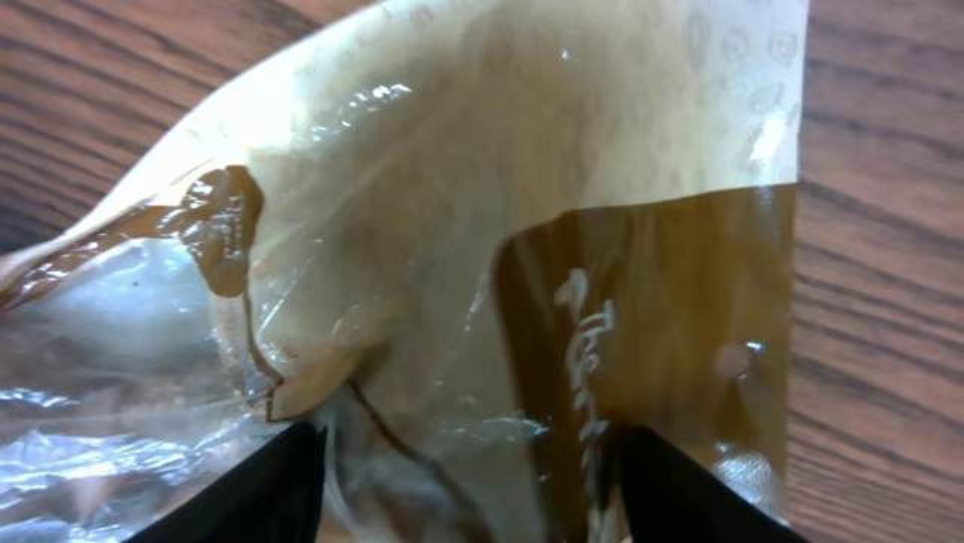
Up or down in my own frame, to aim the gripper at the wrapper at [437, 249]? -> Move up.
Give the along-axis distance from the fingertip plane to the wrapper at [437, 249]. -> The wrapper at [437, 249] is 1.5 centimetres ahead.
